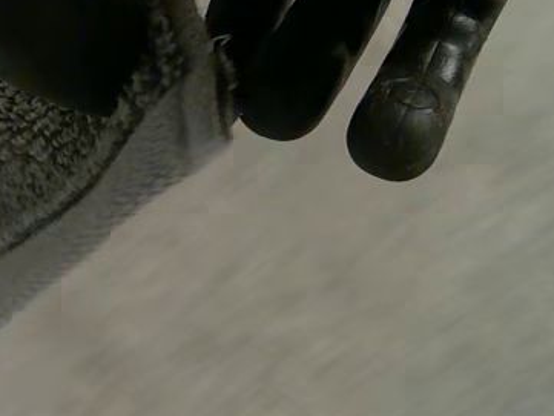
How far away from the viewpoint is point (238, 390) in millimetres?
618

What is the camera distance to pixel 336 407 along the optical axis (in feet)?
2.066

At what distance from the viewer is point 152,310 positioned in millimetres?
605

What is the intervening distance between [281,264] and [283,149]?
0.380 ft

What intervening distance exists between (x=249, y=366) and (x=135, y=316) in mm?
125

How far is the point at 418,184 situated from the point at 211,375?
0.931 ft

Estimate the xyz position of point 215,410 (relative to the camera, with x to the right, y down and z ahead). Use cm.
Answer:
(-6.3, 20.5, 61.6)

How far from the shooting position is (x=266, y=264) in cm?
61.6

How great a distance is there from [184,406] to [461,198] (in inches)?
13.72

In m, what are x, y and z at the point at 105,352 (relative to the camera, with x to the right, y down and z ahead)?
(-0.174, 0.146, 0.601)

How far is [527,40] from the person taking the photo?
24.99 inches

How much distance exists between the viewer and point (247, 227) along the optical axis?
612 millimetres

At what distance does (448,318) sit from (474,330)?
0.029m

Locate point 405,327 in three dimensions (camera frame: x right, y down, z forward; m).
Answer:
(0.128, 0.120, 0.634)

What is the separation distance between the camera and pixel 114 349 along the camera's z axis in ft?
1.974

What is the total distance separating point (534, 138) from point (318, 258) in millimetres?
250

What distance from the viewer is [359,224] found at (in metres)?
0.625

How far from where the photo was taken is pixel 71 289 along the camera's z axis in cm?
59.5
